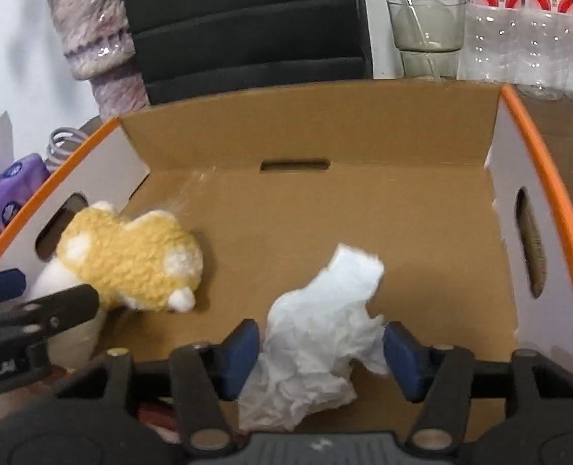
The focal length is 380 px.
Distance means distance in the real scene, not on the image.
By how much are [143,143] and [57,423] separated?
31.1 centimetres

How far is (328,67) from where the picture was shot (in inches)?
13.65

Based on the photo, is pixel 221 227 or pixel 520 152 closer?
pixel 520 152

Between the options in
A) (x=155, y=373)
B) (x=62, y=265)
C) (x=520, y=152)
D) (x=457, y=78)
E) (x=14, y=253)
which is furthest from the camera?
(x=457, y=78)

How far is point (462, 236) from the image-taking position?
222 millimetres

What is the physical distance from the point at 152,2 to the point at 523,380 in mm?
441

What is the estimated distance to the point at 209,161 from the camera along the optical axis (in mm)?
326

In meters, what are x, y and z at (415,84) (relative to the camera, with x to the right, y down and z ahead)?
(0.085, -0.101, 0.230)

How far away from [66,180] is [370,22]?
14.66 inches

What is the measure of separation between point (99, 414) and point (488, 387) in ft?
0.29

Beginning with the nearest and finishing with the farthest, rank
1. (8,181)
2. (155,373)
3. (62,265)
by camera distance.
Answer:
(155,373) < (62,265) < (8,181)

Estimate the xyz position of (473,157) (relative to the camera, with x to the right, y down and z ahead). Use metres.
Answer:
(0.137, -0.057, 0.252)

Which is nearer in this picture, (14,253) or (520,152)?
(520,152)

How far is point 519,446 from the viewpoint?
45 millimetres

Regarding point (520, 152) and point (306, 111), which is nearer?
point (520, 152)

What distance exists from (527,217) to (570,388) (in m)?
0.13

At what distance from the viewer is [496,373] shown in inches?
3.10

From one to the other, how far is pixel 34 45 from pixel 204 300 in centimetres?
67.9

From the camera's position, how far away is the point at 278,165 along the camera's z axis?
0.31 m

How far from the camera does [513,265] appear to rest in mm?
185

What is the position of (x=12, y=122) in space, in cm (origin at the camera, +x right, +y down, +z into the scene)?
(-66.4, -26.2, 70.1)

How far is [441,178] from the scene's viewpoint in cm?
26.4

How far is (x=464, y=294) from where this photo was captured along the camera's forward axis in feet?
0.63
